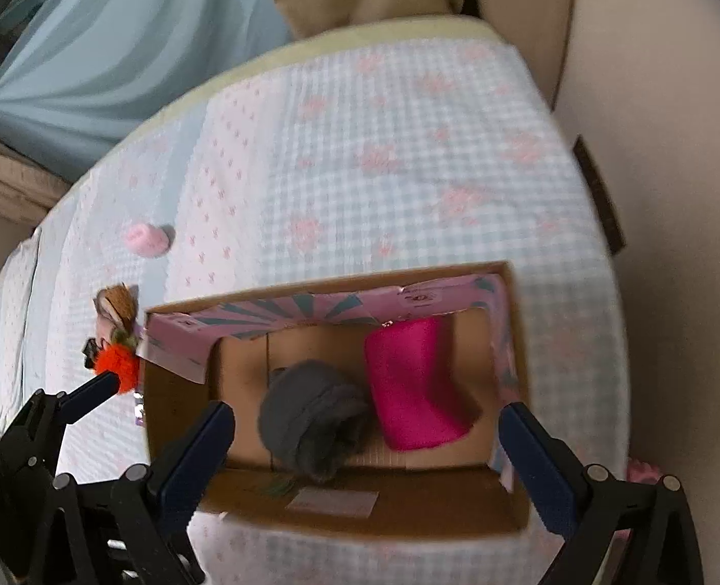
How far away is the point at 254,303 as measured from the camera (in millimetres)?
236

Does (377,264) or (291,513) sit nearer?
(291,513)

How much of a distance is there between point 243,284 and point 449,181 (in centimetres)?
25.6

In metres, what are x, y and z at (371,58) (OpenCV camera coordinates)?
(0.016, -0.379, 0.403)

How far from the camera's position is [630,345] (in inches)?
15.11

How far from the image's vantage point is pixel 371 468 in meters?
0.25

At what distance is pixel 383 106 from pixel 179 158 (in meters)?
0.37

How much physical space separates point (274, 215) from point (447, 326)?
0.783ft

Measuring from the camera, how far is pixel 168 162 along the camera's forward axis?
0.48 meters

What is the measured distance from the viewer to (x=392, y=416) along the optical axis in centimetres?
22.3

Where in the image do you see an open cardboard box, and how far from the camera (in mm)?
[365, 514], 176 mm

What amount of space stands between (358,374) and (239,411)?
0.463 feet

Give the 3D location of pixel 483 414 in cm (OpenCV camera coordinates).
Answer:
(10.3, 10.0, 23.2)

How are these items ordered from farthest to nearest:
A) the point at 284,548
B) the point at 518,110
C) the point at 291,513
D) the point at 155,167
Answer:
the point at 155,167, the point at 518,110, the point at 284,548, the point at 291,513

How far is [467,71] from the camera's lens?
348 millimetres

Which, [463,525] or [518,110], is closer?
[463,525]

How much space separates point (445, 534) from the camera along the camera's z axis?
5.60 inches

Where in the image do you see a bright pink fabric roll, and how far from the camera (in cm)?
[414,385], 22.0 cm

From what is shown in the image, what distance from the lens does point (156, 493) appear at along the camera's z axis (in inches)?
2.08
